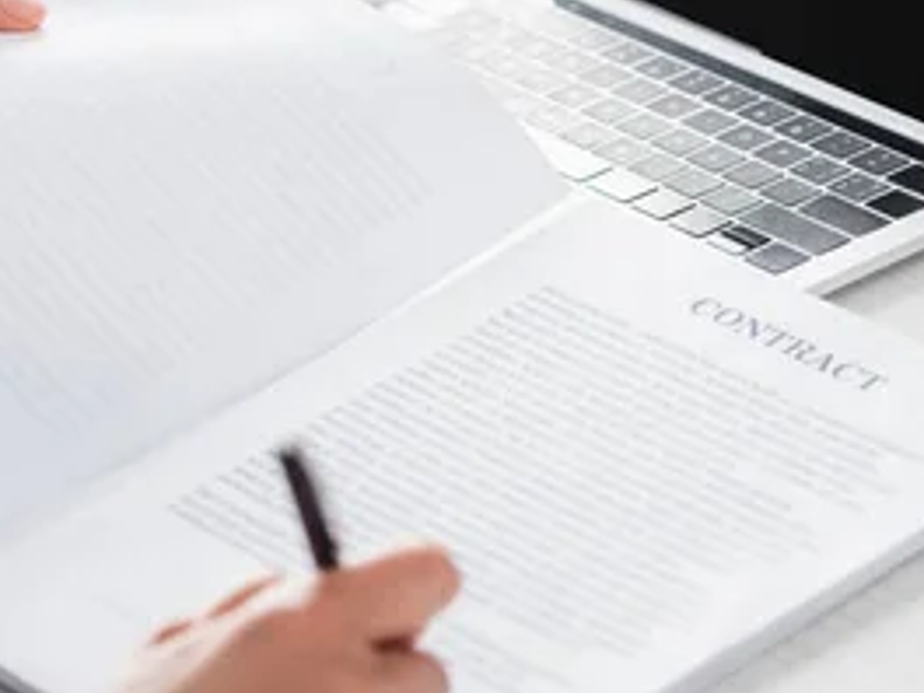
### Depth to the black pen, please.
1. 229 mm
2. 474 mm
3. 2029 mm
4. 981 mm
4

### Which is the more distant of the white paper located at <537, 498> and the laptop keyboard?
1. the white paper
2. the laptop keyboard
2

